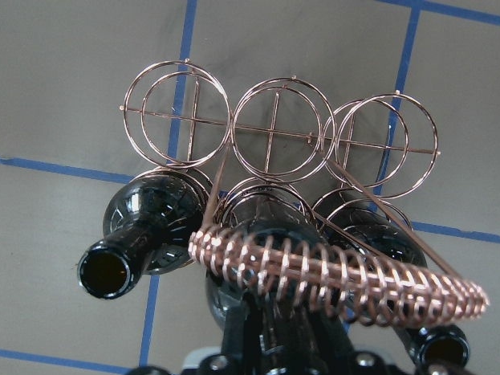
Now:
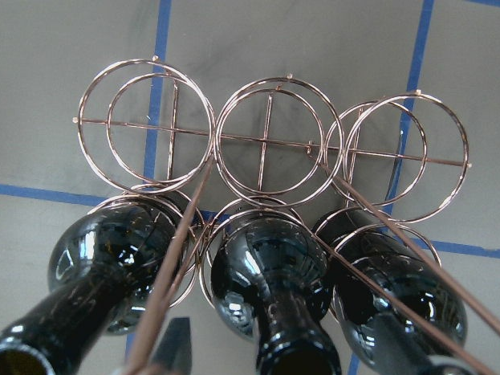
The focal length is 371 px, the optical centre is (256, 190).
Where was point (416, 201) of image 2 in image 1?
[401, 187]
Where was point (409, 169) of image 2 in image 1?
[395, 158]
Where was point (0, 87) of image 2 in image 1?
[48, 80]
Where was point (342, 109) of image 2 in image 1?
[337, 105]
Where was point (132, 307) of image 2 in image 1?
[166, 253]
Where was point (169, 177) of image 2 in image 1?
[190, 159]
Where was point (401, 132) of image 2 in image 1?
[389, 126]
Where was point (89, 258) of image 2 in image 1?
[136, 210]
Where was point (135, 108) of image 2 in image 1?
[161, 101]
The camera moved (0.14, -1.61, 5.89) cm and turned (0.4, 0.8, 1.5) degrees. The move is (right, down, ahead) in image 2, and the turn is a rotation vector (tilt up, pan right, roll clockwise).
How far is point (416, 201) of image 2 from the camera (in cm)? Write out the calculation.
Same point in image 1: (401, 187)
Lens distortion: small
Without the rotation = (401, 187) rotated by (-0.4, -0.8, -1.5) degrees = (395, 186)
Shift in x = 395 − 416 = -21 px
Pixels from centre = 395 − 256 = 139 px
Depth = (focal length × move right − pixels from centre × move ahead) / shift = (371 × 0.14 − 139 × 5.89) / (-21) = (51.94 − 818.71) / (-21) = -766.77 / (-21) = 36.5 cm
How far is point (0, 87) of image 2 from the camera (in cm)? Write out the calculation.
Same point in image 1: (48, 80)
Lens distortion: small
Without the rotation = (48, 80) rotated by (-0.4, -0.8, -1.5) degrees = (39, 88)
Shift in x = 39 − 0 = 39 px
Pixels from centre = 39 − 256 = -217 px
Depth = (focal length × move right − pixels from centre × move ahead) / shift = (371 × 0.14 − (-217) × 5.89) / 39 = (51.94 − (-1278.13)) / 39 = 1330.07 / 39 = 34.1 cm
